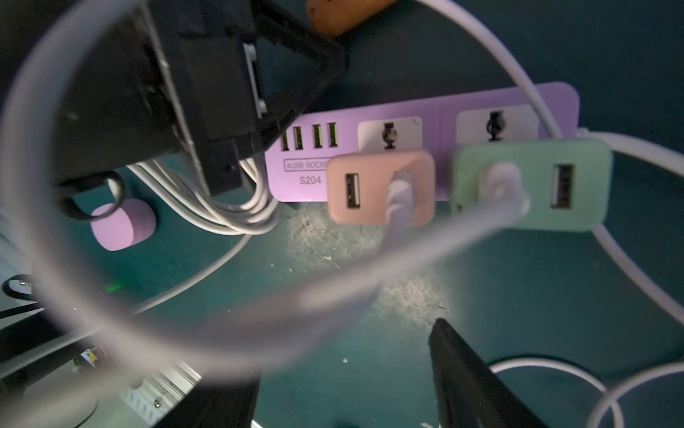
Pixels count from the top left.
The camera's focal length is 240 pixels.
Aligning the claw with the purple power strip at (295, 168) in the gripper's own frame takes 30 mm to the left and 37 mm up.
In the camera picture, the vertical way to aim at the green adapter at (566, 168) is up.
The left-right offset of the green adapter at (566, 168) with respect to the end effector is 70 mm to the right.
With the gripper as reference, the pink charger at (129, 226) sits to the left.
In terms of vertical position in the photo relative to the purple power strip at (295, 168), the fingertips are further down.
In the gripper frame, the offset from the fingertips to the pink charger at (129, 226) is 196 mm to the left, 30 mm down and 122 mm forward.
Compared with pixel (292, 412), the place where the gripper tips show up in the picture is higher.
